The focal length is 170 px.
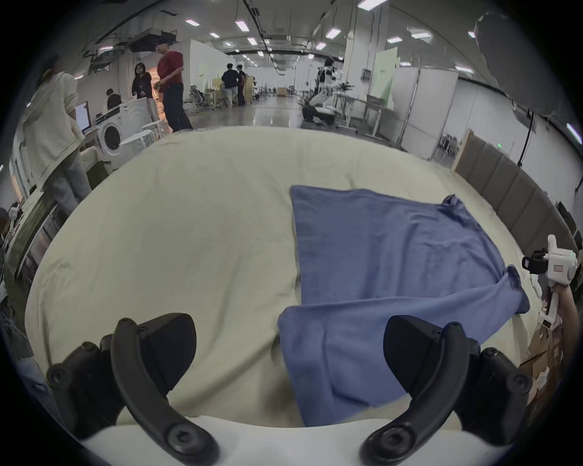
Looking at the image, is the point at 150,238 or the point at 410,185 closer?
the point at 150,238

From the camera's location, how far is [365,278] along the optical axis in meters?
0.209

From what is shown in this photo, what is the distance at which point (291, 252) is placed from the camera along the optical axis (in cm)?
23.0

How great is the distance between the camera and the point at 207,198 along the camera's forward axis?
0.983 ft

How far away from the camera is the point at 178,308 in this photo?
0.516 feet

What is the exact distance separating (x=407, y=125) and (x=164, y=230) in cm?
384.5

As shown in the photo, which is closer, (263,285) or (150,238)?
(263,285)

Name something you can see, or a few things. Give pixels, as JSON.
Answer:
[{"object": "grey padded headboard", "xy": [512, 202]}, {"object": "washing machine", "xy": [119, 134]}]

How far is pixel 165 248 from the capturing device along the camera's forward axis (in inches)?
8.33

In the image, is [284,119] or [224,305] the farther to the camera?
[284,119]

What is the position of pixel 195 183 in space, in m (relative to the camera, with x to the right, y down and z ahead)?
(-0.217, -0.114, 0.339)

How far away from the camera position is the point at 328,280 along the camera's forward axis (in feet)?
0.665

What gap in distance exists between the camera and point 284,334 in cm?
15.2

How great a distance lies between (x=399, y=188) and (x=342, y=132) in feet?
10.476

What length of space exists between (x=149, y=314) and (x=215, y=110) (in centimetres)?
670.2

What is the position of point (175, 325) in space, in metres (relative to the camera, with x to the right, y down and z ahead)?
(-0.056, 0.045, 0.064)

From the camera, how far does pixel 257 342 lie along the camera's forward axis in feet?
0.479

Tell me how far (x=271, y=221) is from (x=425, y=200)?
448 millimetres
